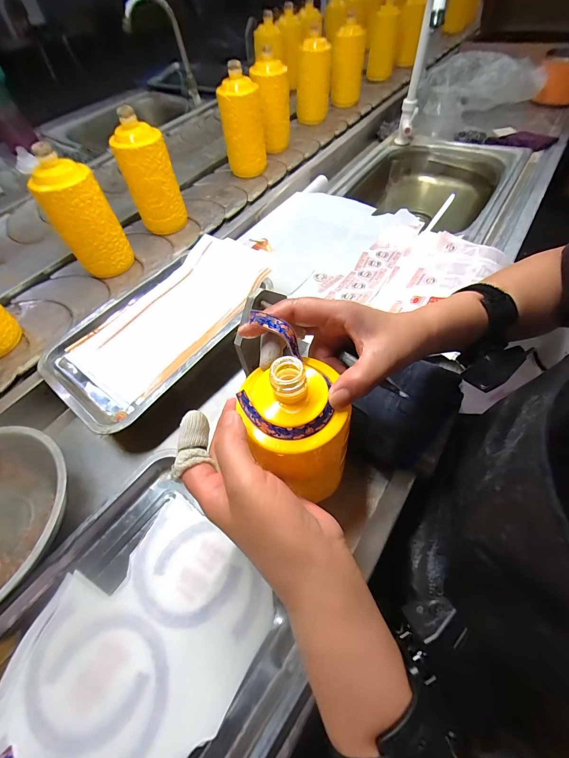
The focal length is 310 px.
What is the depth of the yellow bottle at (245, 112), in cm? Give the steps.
Endpoints: (233, 60), (249, 179)
Real size ≈ 26.3 cm
Size in the image = √((249 − 233)² + (179 − 60)²) = 120 px
Depth = focal length × real size ÷ size in the image = 310 × 26.3 ÷ 120 = 67.9 cm
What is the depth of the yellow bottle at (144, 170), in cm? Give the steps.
Endpoints: (122, 106), (174, 233)
Real size ≈ 25.2 cm
Size in the image = √((174 − 122)² + (233 − 106)²) = 137 px
Depth = focal length × real size ÷ size in the image = 310 × 25.2 ÷ 137 = 57.0 cm
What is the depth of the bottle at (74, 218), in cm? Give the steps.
Endpoints: (36, 143), (123, 273)
Real size ≈ 25.8 cm
Size in the image = √((123 − 36)² + (273 − 143)²) = 156 px
Depth = focal length × real size ÷ size in the image = 310 × 25.8 ÷ 156 = 51.3 cm
